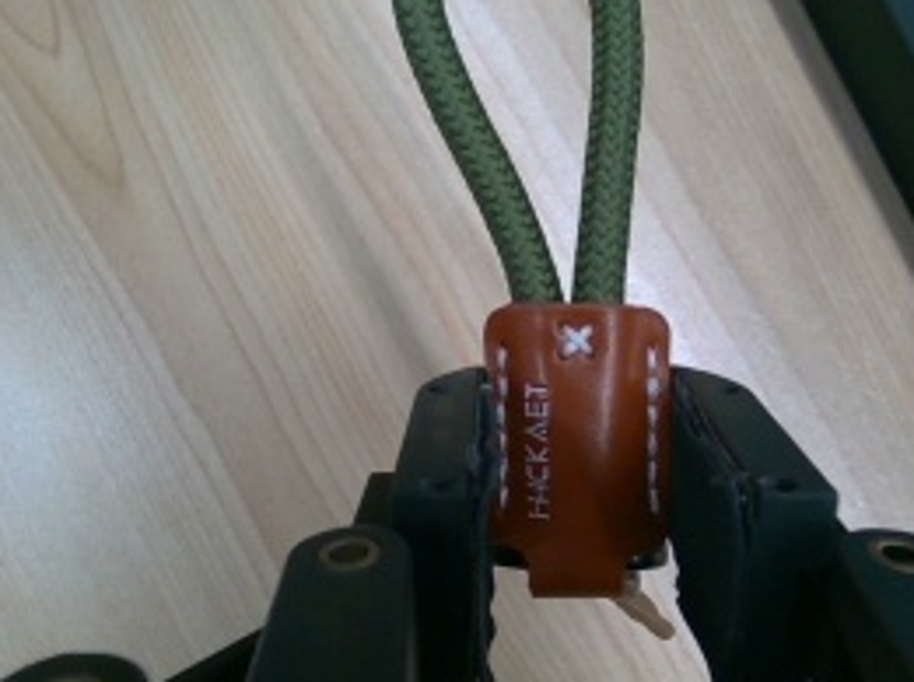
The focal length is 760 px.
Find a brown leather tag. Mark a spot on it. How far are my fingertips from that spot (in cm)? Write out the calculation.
Where the fingertips would meet: pixel (573, 432), depth ≈ 11.2 cm
Brown leather tag: pixel (572, 354), depth ≈ 8.2 cm
Ahead = object depth - fingertip depth = 8.2 - 11.2 = -3.0 cm
Right of the fingertips ≈ -0.2 cm
Down from the fingertips ≈ -1.0 cm
Distance = √(ahead² + right² + down²) = √((-3.0)² + (-0.2)² + (-1.0)²) = 3.2 cm
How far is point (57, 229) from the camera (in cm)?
19.6
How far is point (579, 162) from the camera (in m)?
0.201
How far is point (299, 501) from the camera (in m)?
0.195
